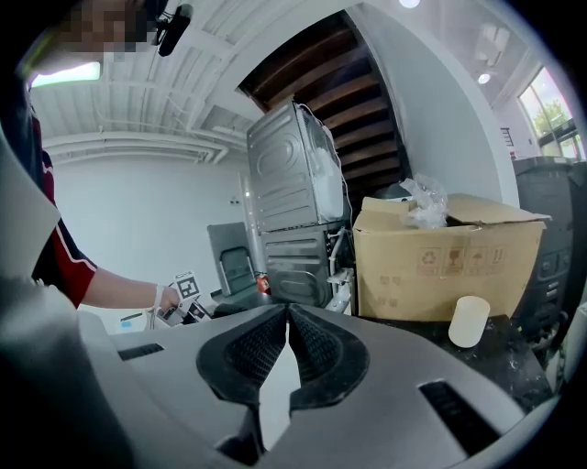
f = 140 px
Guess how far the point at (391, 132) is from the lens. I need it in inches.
47.5
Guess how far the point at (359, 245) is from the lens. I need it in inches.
14.9
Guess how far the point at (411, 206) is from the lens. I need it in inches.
24.5
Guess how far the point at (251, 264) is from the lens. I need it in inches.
93.1
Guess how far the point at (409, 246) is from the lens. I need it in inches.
10.9
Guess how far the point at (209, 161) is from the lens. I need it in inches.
83.9
